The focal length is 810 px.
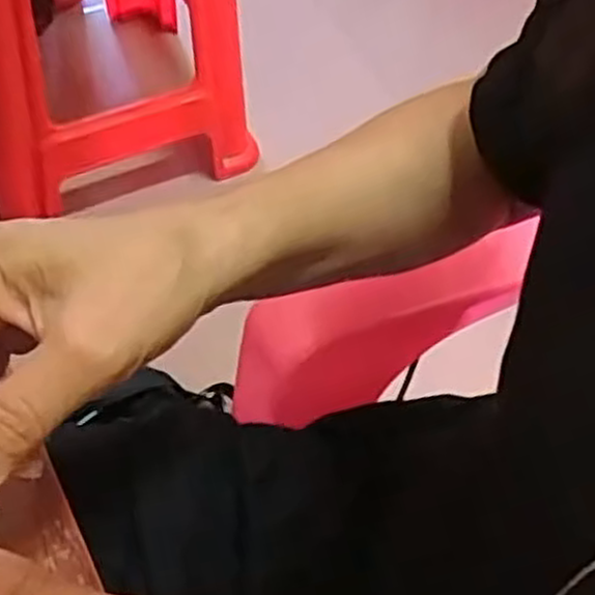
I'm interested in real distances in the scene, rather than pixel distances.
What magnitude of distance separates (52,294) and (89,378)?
0.030 metres

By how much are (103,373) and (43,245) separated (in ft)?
0.144

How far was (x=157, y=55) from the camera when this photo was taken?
1.495 metres

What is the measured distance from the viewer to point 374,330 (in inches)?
18.04

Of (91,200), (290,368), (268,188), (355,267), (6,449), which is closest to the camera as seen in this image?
(6,449)

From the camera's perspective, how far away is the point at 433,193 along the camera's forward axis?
1.228 ft

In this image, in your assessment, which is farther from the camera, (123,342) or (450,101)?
(450,101)

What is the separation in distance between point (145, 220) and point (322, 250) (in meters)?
0.093

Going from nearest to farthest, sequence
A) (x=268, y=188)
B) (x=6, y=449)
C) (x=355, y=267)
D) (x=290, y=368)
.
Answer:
(x=6, y=449) < (x=268, y=188) < (x=355, y=267) < (x=290, y=368)

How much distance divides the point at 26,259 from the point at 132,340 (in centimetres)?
4.0

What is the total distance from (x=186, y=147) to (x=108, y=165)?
0.130 metres

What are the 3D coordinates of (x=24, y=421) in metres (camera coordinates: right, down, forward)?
(-0.080, 0.036, 0.228)

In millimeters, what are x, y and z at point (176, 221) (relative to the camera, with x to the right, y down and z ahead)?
(-40, -25, 271)

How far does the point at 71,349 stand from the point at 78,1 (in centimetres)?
125.2

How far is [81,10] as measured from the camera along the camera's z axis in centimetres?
135.8

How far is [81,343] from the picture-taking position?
23.2cm

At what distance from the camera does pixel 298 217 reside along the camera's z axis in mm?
311

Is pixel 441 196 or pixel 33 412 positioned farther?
pixel 441 196

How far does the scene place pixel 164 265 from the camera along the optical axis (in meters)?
0.254

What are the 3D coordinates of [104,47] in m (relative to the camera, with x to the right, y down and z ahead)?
(-0.339, -0.433, 1.446)

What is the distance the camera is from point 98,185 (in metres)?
1.154

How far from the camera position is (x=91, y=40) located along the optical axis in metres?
1.428

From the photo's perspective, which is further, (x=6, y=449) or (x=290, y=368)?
(x=290, y=368)
